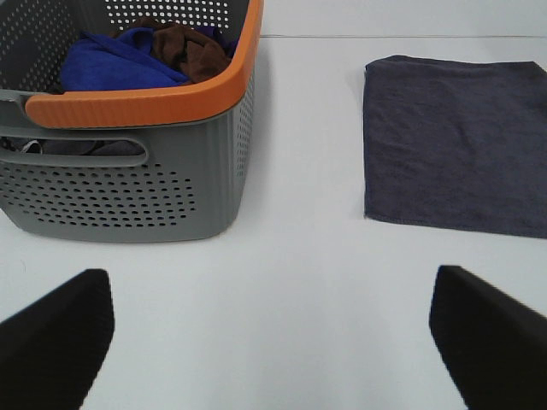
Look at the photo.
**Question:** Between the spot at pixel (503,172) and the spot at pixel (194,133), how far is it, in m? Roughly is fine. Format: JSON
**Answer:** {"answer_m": 0.39}

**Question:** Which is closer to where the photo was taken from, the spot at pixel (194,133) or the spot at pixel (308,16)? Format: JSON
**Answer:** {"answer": "spot at pixel (194,133)"}

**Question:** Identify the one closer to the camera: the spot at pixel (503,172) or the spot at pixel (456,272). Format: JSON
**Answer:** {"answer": "spot at pixel (456,272)"}

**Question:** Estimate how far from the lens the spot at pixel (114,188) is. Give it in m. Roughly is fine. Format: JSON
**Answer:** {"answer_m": 0.35}

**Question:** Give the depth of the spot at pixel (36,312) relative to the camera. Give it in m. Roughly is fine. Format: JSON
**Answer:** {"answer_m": 0.09}

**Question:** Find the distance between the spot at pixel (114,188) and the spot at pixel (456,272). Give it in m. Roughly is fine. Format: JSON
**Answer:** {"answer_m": 0.30}

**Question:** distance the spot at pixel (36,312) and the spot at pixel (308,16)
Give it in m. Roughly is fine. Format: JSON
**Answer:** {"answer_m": 0.75}

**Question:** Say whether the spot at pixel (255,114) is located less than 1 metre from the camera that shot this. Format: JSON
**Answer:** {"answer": true}

